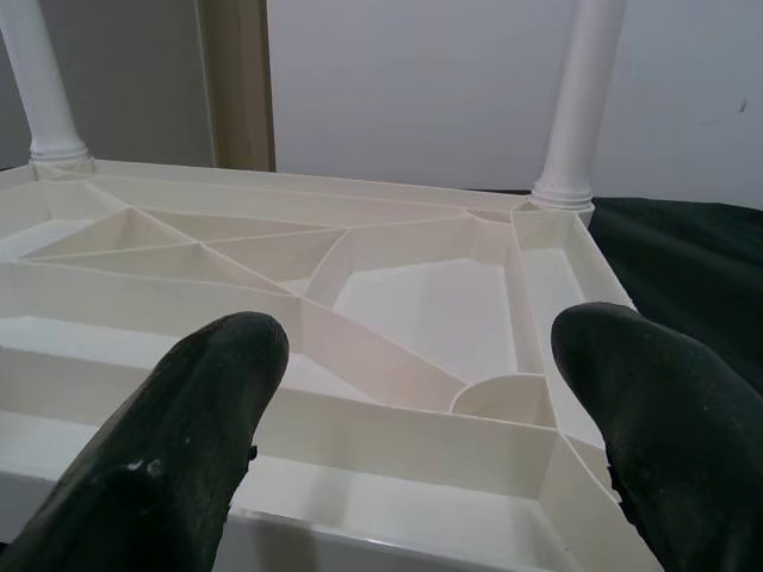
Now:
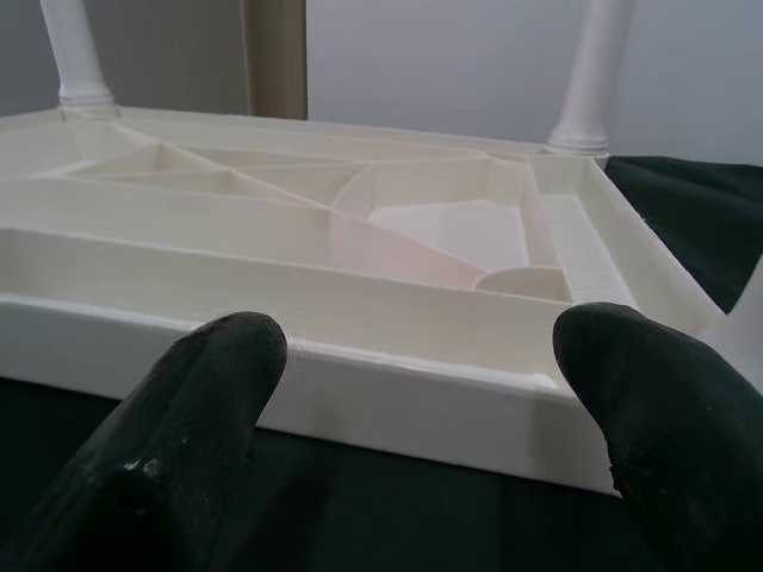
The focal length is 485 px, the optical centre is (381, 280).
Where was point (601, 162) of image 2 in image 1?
[585, 217]
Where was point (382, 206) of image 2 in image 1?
[361, 272]
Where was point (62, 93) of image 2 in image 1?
[34, 148]
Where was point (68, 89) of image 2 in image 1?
[40, 144]
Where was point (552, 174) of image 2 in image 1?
[536, 231]
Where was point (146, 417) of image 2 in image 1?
on the gripper
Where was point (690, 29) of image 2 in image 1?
[671, 70]
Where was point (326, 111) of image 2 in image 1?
[308, 153]
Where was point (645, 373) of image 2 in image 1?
on the gripper
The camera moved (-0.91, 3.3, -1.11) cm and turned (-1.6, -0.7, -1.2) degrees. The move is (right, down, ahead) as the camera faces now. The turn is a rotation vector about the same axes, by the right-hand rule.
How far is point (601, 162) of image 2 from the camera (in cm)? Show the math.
In image 1: (585, 217)
Lens distortion: small
Without the rotation = (585, 217) rotated by (1.6, 0.7, 1.2) degrees = (594, 207)
Shift in y = 207 - 162 = 45 px
Pixels from centre = 207 - 280 = -73 px
Depth = (focal length × move down - pixels from centre × move ahead) / shift = (485 × 3.3 - (-73) × (-1.11)) / 45 = (1600.5 - 81.03) / 45 = 1519.47 / 45 = 33.8 cm
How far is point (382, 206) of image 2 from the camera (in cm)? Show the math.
In image 1: (361, 272)
Lens distortion: small
Without the rotation = (361, 272) rotated by (1.6, 0.7, 1.2) degrees = (367, 258)
Shift in y = 258 - 206 = 52 px
Pixels from centre = 258 - 280 = -22 px
Depth = (focal length × move down - pixels from centre × move ahead) / shift = (485 × 3.3 - (-22) × (-1.11)) / 52 = (1600.5 - 24.42) / 52 = 1576.08 / 52 = 30.3 cm
